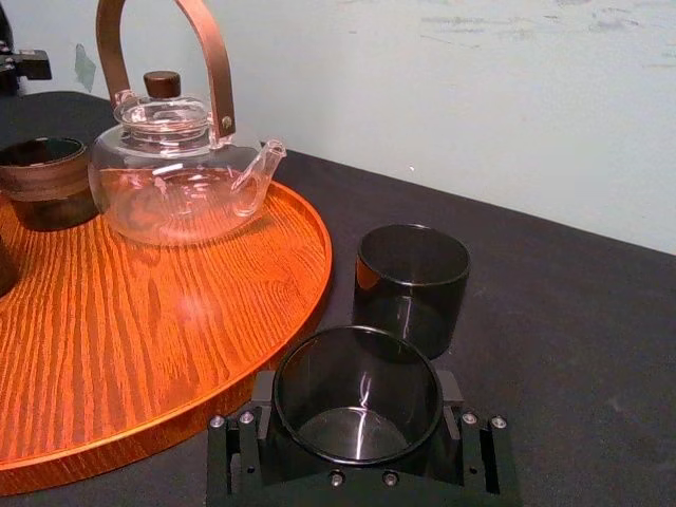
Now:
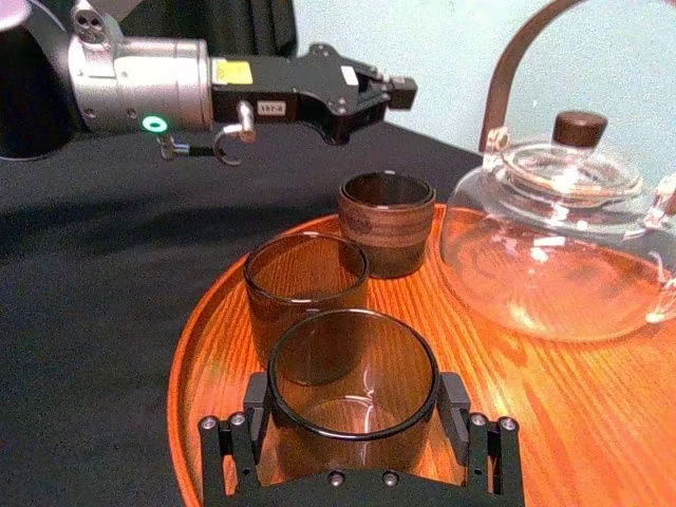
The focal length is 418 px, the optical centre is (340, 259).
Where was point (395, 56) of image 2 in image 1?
hidden
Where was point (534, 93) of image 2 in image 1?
hidden
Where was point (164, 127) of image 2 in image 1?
out of view
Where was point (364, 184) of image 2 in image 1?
[25, 152]
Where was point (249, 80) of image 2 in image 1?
out of view
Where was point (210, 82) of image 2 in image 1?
out of view
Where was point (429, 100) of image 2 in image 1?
hidden
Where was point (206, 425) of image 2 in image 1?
on the gripper
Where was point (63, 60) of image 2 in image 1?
out of view
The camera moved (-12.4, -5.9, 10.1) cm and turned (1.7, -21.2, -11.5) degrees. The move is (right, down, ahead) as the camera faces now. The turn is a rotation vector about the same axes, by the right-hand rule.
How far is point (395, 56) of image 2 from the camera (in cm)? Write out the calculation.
In image 1: hidden, so can't triangulate
Estimated depth ~ 65.5 cm
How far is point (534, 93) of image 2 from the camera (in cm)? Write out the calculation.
In image 1: hidden, so can't triangulate
Estimated depth ~ 47.9 cm
